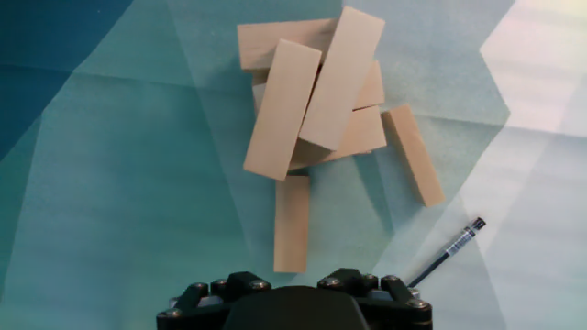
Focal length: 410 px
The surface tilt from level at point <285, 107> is 4 degrees.
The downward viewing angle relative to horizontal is 81 degrees.
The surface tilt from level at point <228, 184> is 0 degrees.
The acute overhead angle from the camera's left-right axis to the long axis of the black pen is 47 degrees.
